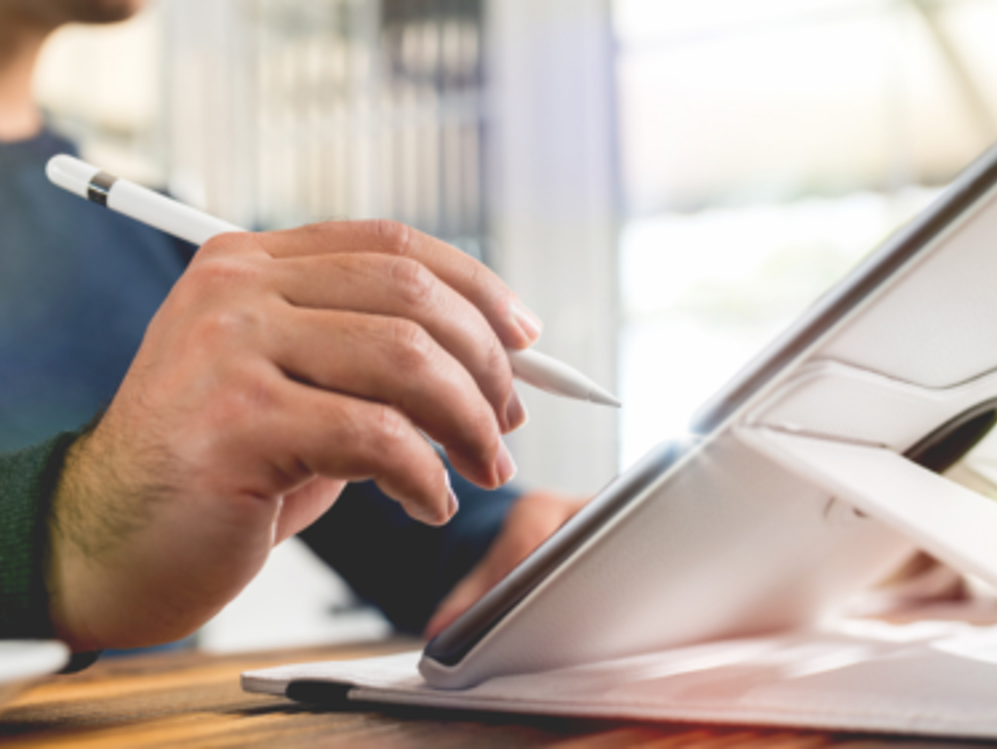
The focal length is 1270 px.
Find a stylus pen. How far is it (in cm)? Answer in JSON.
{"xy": [214, 227], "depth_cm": 36.9}
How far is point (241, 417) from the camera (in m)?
0.303
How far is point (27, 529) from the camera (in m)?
0.322
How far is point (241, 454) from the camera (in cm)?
30.5
